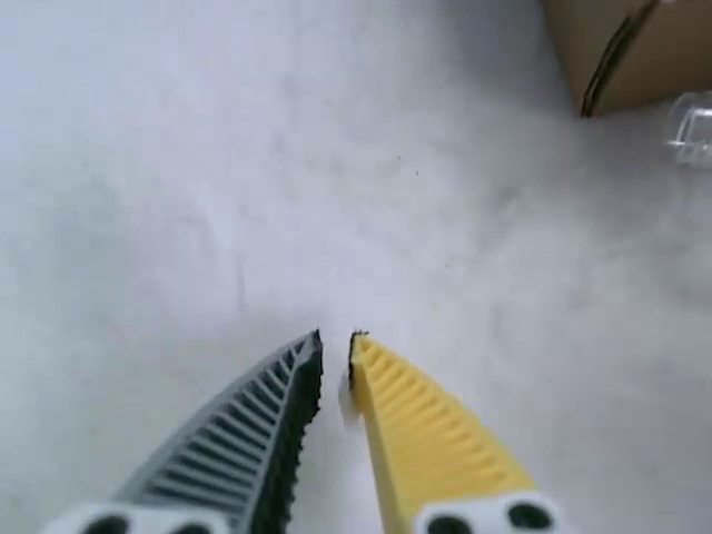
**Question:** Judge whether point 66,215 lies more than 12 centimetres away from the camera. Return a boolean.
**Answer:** True

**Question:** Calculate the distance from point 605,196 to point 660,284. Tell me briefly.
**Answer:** 2.8 centimetres

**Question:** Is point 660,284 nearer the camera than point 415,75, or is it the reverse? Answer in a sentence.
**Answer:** Point 660,284 sits closer.

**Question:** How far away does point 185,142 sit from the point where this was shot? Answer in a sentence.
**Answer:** Its depth is about 17.5 centimetres.

